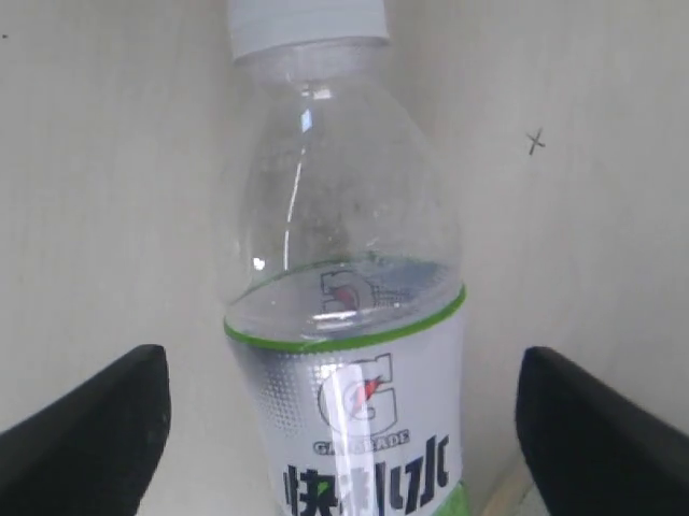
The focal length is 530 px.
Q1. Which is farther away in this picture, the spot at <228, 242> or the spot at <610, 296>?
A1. The spot at <610, 296>

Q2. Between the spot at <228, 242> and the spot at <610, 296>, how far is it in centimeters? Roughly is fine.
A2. Roughly 16 centimeters

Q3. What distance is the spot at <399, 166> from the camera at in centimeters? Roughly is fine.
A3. Roughly 19 centimeters

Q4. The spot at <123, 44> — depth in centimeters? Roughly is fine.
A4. Roughly 17 centimeters

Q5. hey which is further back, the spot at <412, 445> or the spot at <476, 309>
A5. The spot at <476, 309>

